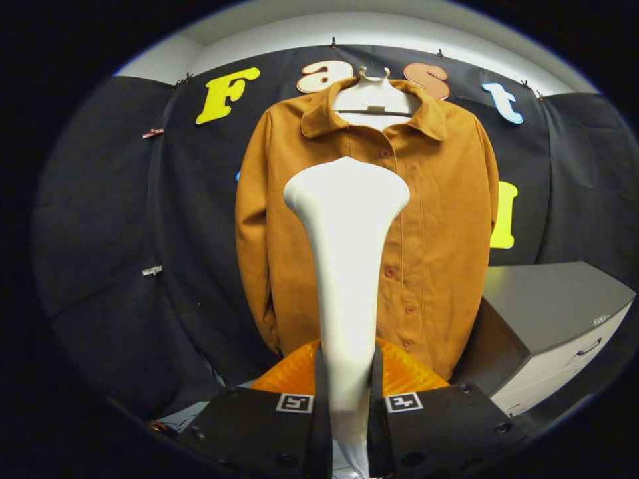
* **the surface at (x=428, y=249) distance from lens:** 28.4 cm.
* **the surface at (x=271, y=164) vs the surface at (x=361, y=396) nearer:** The surface at (x=361, y=396).
* **depth of the surface at (x=325, y=351):** 11.1 cm.
* **more remote of the surface at (x=358, y=255) and the surface at (x=202, y=139):** The surface at (x=202, y=139).
* **measured depth of the surface at (x=239, y=148):** 67.3 cm.
* **direct distance the surface at (x=202, y=139)–the surface at (x=428, y=249):** 88.2 cm.
* **spatial distance the surface at (x=271, y=164) to the surface at (x=325, y=351):** 28.7 cm.
